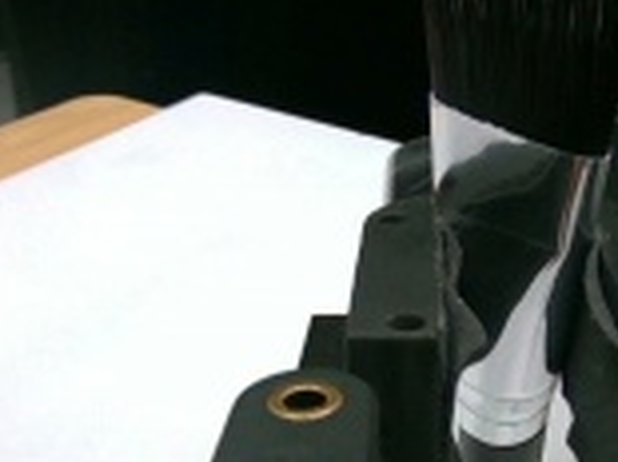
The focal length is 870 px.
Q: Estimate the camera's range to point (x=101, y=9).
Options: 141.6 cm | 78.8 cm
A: 141.6 cm
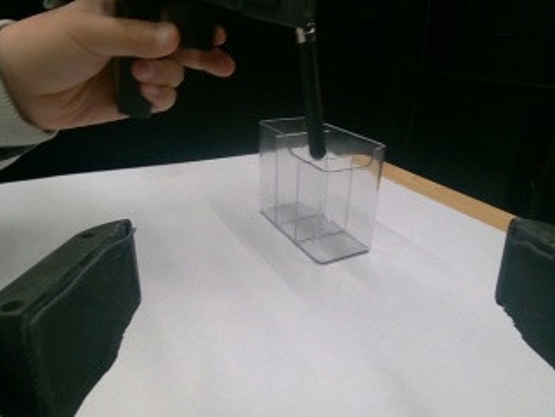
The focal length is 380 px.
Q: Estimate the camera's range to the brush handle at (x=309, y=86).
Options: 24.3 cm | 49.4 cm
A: 24.3 cm
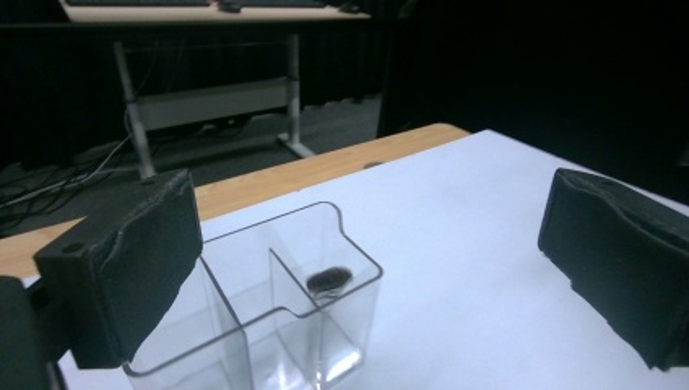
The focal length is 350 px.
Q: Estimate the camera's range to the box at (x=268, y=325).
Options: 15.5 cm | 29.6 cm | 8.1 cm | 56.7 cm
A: 15.5 cm
